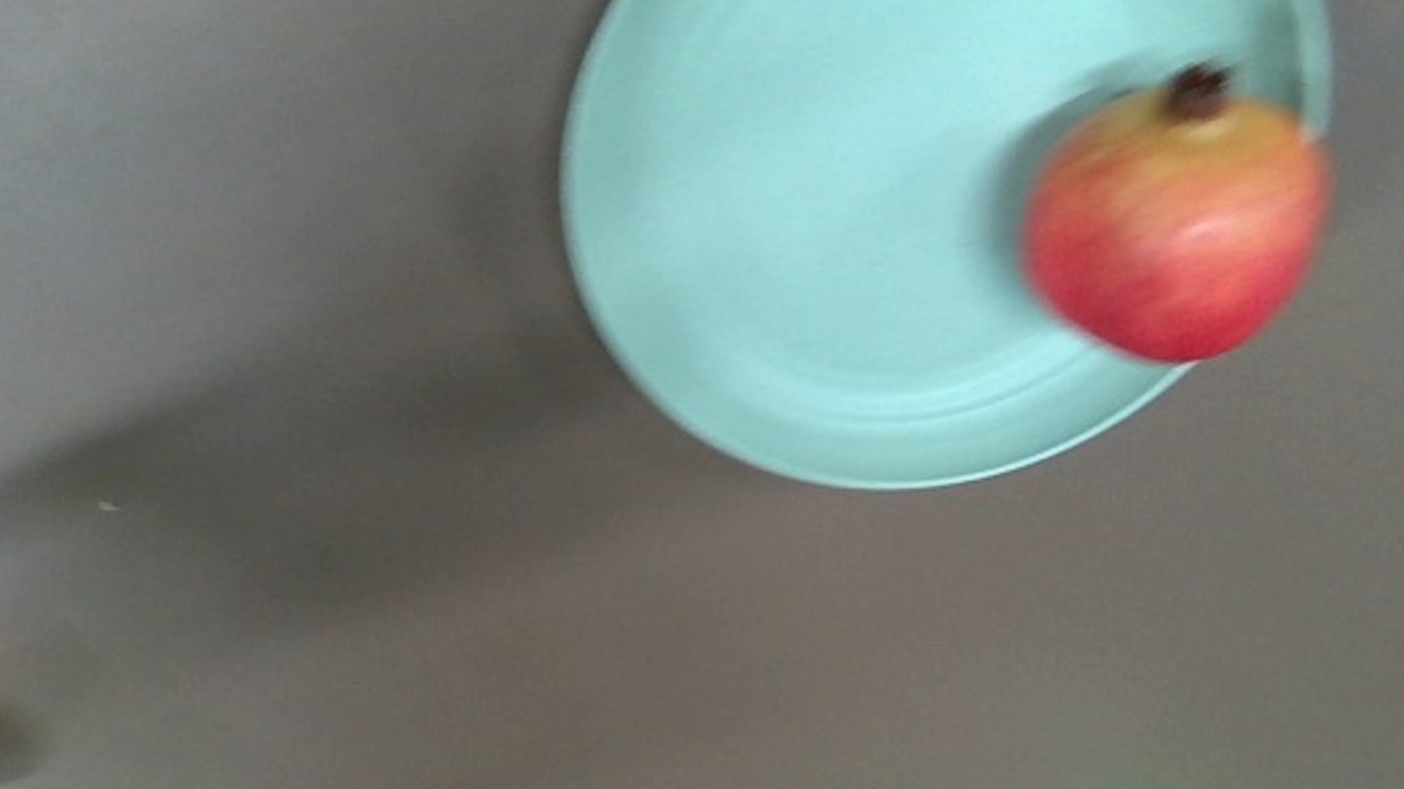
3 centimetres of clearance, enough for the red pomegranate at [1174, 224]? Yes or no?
No.
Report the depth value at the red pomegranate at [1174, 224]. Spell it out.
Twenty-seven centimetres.
